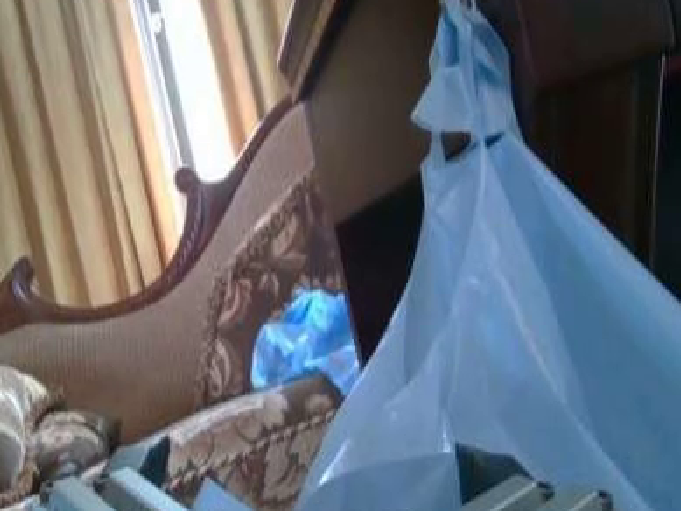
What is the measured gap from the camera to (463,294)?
252 millimetres

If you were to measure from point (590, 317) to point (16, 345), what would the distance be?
1.785 m

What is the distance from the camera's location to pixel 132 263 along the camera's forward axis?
236.0cm

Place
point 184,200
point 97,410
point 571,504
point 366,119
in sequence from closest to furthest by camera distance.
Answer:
point 571,504 → point 366,119 → point 97,410 → point 184,200

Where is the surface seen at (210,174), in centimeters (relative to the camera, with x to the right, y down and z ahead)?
(-56.6, -26.4, 242.1)

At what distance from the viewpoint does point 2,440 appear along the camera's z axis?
107.8cm

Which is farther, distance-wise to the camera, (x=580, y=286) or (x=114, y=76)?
(x=114, y=76)

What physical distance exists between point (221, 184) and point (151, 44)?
0.808 meters

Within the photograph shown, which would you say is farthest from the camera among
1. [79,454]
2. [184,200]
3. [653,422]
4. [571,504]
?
[184,200]

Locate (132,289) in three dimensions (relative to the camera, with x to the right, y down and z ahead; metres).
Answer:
(-0.900, 0.111, 2.361)

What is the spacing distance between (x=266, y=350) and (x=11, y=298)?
3.194 ft

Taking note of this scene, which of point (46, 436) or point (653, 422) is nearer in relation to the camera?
point (653, 422)

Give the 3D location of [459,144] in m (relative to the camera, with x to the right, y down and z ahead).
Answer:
(0.056, -0.040, 0.285)

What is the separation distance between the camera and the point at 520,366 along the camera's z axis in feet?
0.809

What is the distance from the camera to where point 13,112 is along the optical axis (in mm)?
2241

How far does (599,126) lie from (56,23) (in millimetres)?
2505

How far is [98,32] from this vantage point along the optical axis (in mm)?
2326

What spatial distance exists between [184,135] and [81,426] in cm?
123.1

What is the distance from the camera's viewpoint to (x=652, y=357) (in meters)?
0.236

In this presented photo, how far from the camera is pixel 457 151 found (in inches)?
11.09

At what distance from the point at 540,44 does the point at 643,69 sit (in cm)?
5.0

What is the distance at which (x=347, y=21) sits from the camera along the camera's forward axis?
0.487 meters

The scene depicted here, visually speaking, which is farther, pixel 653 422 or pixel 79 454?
pixel 79 454
